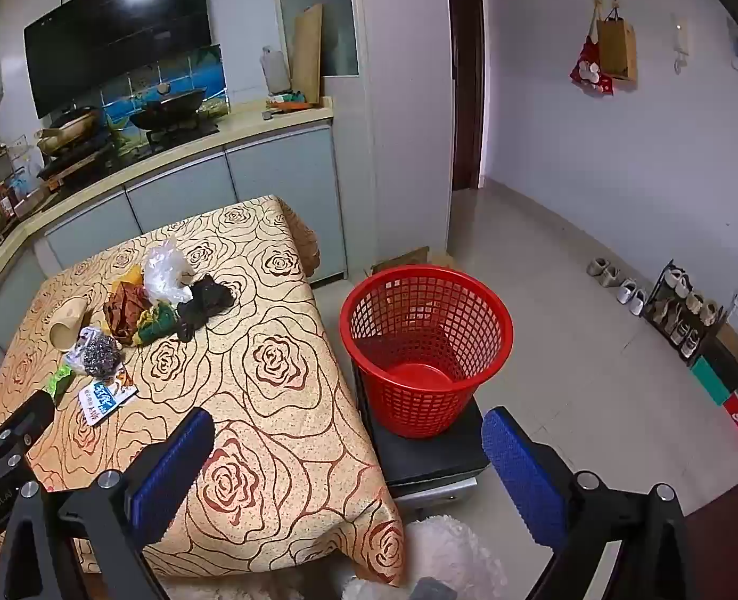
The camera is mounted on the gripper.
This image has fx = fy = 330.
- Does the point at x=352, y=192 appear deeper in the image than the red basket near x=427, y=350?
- Yes
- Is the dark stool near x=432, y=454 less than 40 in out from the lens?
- Yes
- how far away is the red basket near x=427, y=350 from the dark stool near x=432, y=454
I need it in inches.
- Approx. 6.8 in
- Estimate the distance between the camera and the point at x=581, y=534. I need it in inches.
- Approx. 1.8 in
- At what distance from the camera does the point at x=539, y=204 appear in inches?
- Approx. 75.3 in
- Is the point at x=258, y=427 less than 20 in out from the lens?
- Yes
